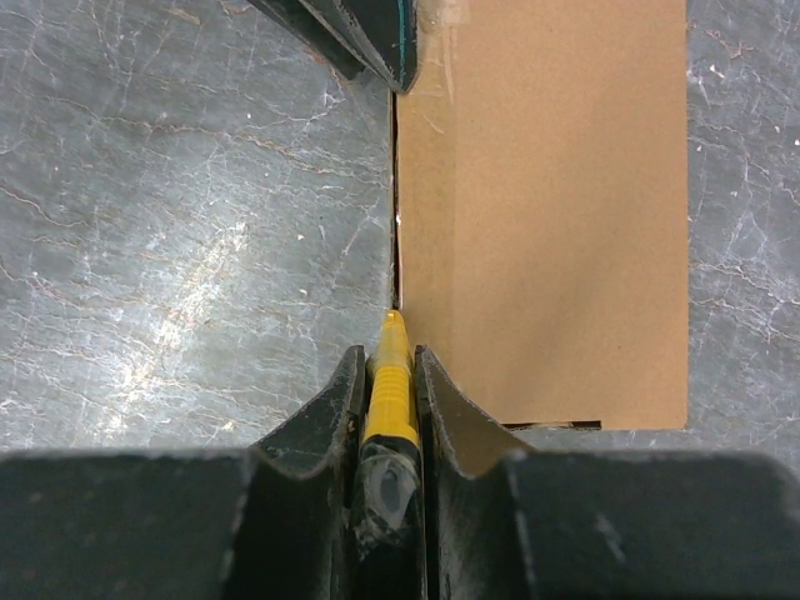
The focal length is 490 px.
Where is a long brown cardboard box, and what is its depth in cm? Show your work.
Position in the image: (543, 234)
Edges: (399, 214), (686, 214)
Apparent size = 686 − 399 = 287 px
Real size ≈ 13.0 cm
Distance from the camera = focal length × real size / apparent size = 490 × 13.0 / 287 = 22.2 cm
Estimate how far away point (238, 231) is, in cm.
23.2
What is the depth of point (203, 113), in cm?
23.0
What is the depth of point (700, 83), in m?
0.252
